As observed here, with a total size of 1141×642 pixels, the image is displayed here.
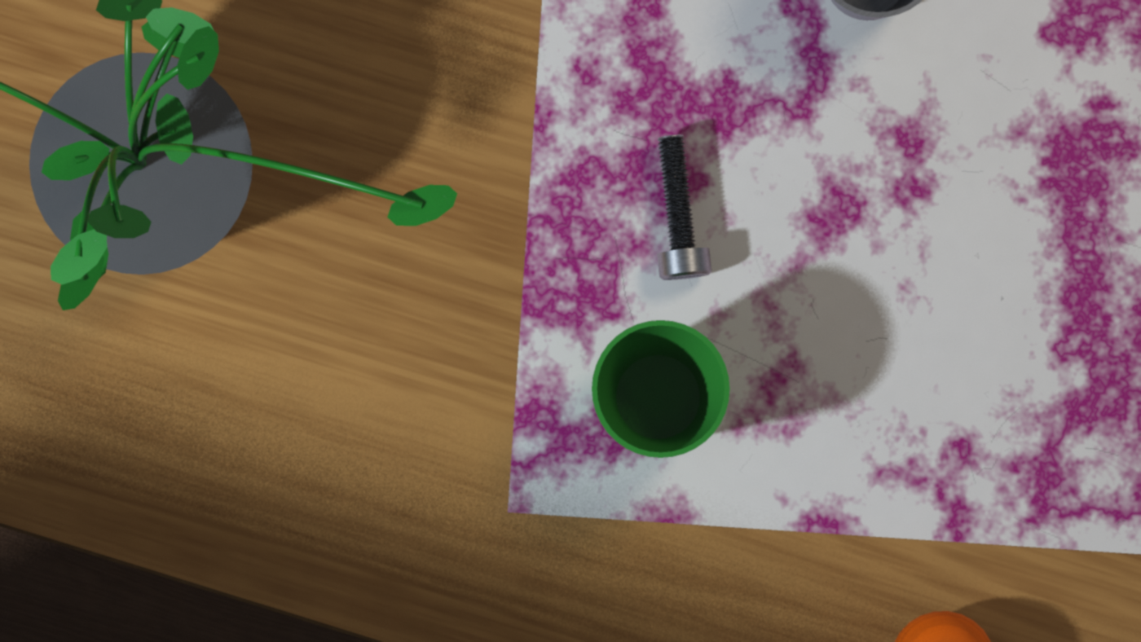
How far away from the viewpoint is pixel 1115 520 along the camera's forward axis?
285.0 centimetres

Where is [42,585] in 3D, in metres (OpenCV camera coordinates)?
(-0.382, 0.191, 3.579)

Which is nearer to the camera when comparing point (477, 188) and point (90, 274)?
point (90, 274)

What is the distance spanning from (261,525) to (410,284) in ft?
0.537

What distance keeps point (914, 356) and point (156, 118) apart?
0.486 meters

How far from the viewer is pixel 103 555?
284.8 cm

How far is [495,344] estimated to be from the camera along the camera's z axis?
112.49 inches

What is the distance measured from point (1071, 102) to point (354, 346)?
0.439m

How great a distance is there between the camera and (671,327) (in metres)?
2.776

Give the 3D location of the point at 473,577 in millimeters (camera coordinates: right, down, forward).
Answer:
(-56, 148, 2848)

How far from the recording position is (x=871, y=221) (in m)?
2.862

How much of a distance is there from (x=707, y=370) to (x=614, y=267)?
0.093 m

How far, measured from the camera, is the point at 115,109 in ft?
9.037

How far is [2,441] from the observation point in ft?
9.360

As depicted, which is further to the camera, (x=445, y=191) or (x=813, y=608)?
(x=813, y=608)

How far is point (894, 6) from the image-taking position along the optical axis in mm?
2847
